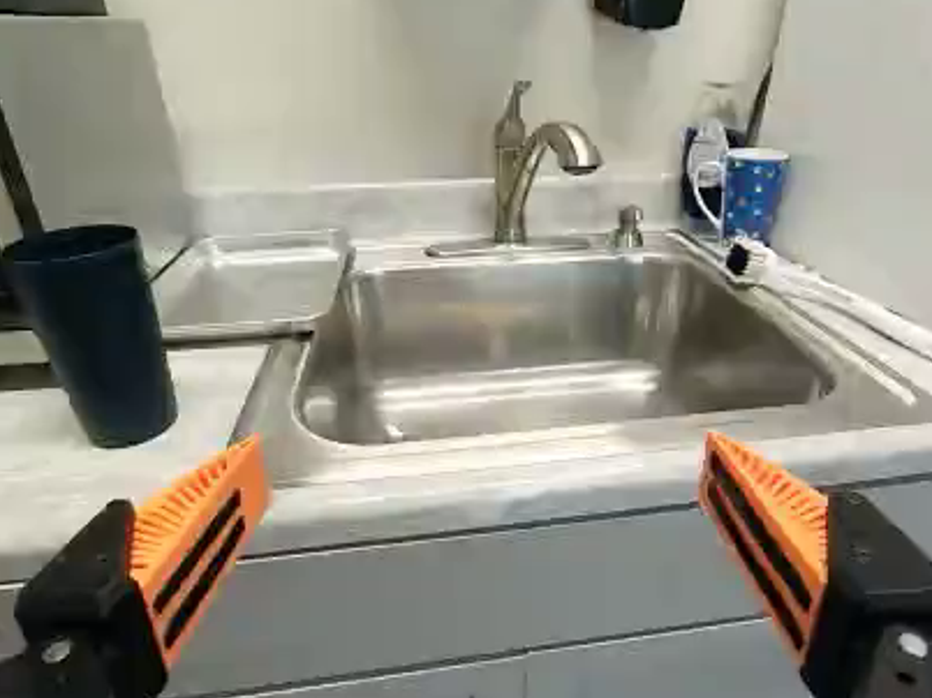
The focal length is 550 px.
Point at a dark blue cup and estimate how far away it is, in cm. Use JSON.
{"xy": [93, 338], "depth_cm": 41.0}
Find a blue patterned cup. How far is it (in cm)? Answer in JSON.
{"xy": [757, 190], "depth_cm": 81.3}
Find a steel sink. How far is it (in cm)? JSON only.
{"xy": [563, 354], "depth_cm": 88.6}
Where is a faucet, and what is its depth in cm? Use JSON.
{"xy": [521, 174], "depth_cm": 77.0}
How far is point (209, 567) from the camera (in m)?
0.145
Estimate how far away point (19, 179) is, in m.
0.454
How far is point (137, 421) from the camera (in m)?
0.453
